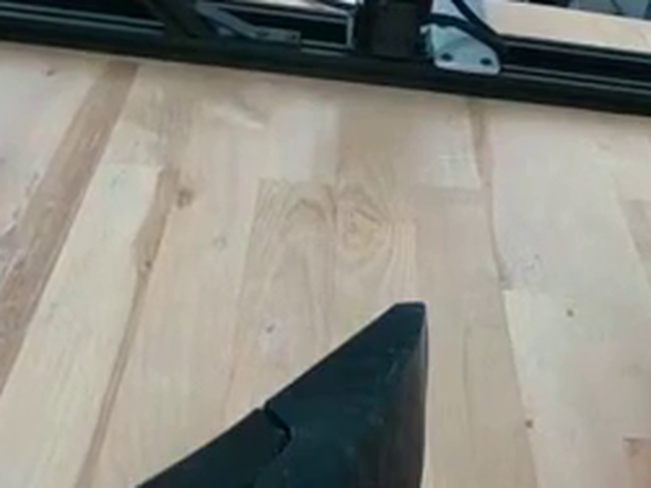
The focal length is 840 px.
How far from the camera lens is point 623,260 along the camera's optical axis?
1.613 ft

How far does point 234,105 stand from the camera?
57.9 cm

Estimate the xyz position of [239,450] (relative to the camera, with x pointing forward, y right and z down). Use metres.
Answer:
(0.070, -0.006, 0.016)

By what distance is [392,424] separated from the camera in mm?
81

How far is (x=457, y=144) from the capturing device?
0.571 meters

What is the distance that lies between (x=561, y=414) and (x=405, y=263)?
0.123 meters

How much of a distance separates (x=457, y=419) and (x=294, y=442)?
0.337 meters

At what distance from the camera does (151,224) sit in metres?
0.480

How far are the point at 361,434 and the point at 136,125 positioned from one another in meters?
0.501

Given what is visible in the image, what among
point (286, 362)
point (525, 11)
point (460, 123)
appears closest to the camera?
point (286, 362)

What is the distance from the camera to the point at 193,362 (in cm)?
40.9

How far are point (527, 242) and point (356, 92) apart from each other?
0.184m

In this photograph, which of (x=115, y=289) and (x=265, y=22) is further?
(x=265, y=22)

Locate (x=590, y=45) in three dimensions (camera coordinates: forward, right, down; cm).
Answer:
(66.9, 21.9, -16.5)

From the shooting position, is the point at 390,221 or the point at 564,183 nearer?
the point at 390,221

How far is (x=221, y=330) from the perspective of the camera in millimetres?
426

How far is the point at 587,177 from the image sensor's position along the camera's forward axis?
0.556m

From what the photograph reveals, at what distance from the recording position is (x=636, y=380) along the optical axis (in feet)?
1.378

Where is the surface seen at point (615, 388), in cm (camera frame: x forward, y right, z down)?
(41.6, 14.8, 7.4)

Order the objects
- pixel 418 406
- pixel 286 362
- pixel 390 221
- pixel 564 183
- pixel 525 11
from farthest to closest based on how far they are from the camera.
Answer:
pixel 525 11, pixel 564 183, pixel 390 221, pixel 286 362, pixel 418 406

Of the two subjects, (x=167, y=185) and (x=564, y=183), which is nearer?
(x=167, y=185)

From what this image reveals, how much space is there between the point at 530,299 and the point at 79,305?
0.231 meters

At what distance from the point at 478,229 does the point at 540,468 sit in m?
0.168
